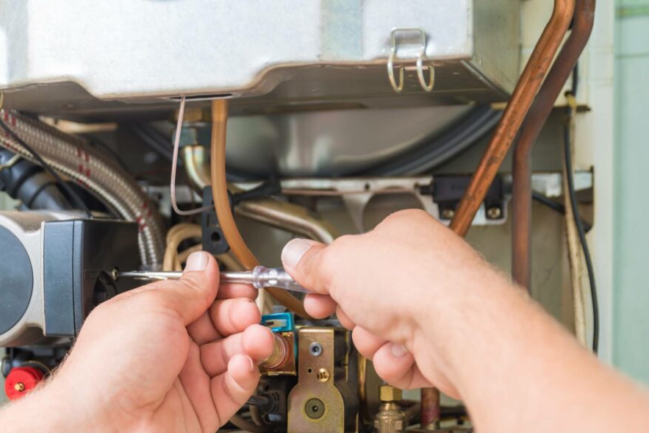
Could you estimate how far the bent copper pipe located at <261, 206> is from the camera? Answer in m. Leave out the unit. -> 0.977
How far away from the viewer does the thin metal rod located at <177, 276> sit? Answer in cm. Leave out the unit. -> 86.8
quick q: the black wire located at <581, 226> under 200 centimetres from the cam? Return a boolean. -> True
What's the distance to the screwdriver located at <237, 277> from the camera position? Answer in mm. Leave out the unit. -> 843
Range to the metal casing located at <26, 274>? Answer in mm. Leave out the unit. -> 851
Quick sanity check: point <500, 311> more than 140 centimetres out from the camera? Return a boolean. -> False
